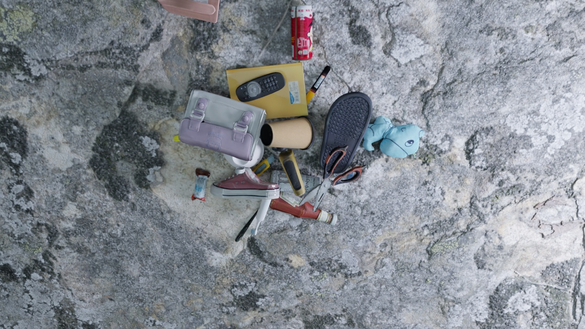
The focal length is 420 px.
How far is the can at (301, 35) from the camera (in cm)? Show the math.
Edge pixels: (301, 4), (301, 60)
Physical span across the view ~ 13.9 cm
Span in the image = 60 - 4 = 56 px
Depth = focal length * physical span / span in the image = 420 * 13.9 / 56 = 104.2 cm
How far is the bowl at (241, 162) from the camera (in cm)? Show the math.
Edge pixels: (228, 162), (264, 147)
Physical span across the view ~ 10.8 cm
Span in the image = sqrt((264 - 228)**2 + (162 - 147)**2) = 39 px
Depth = focal length * physical span / span in the image = 420 * 10.8 / 39 = 116.3 cm
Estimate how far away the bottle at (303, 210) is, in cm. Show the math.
Edge pixels: (273, 199), (337, 220)
Physical span across the view ~ 20.0 cm
Span in the image = sqrt((337 - 273)**2 + (220 - 199)**2) = 67 px
Depth = focal length * physical span / span in the image = 420 * 20.0 / 67 = 125.4 cm
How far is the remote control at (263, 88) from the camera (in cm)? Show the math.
Edge pixels: (236, 96), (284, 78)
Physical span across the view ~ 13.4 cm
Span in the image = sqrt((284 - 236)**2 + (96 - 78)**2) = 51 px
Depth = focal length * physical span / span in the image = 420 * 13.4 / 51 = 110.4 cm
